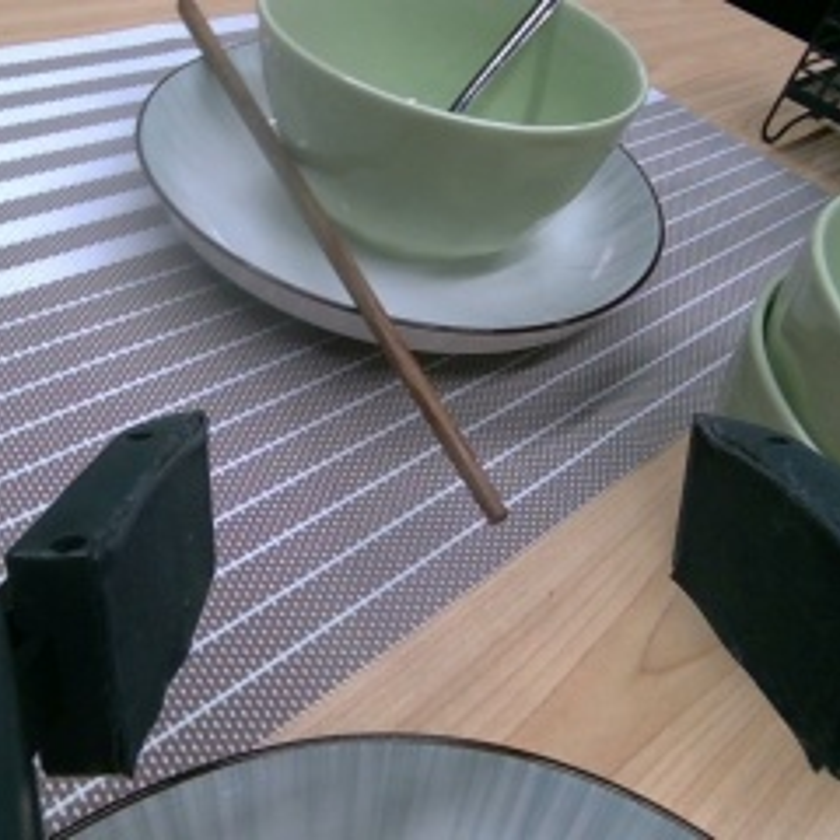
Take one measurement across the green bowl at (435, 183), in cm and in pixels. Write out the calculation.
Physical span ≈ 10.0 cm
Edge pixels: (278, 129), (621, 129)
Span in the image = 621 - 278 = 343 px
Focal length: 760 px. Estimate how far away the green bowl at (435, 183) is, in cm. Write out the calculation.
Distance from the camera = focal length × physical span / span in the image = 760 × 10.0 / 343 = 22.2 cm
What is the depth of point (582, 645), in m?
0.18
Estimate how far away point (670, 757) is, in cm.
17.0
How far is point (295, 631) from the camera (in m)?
0.17
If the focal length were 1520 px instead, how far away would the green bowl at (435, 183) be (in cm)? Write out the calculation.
Distance from the camera = focal length × physical span / span in the image = 1520 × 10.0 / 343 = 44.3 cm
